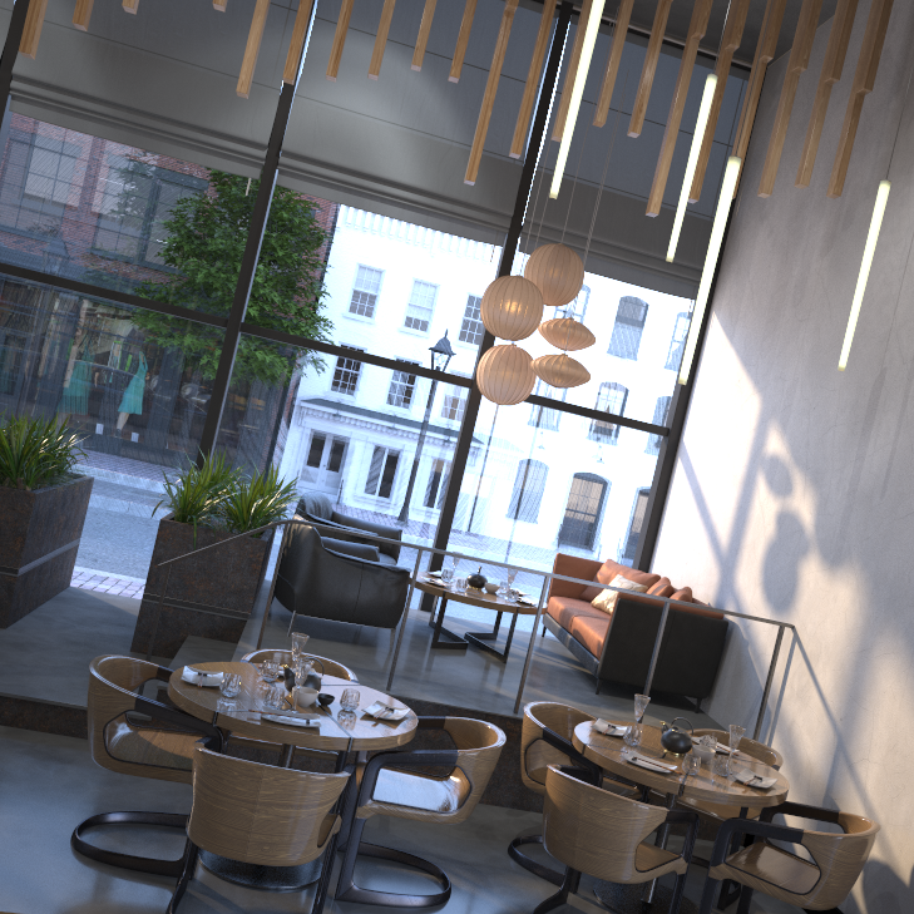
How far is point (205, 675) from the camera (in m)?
4.82
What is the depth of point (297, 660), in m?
5.15
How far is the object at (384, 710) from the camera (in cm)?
499.1
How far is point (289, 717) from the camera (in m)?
4.54
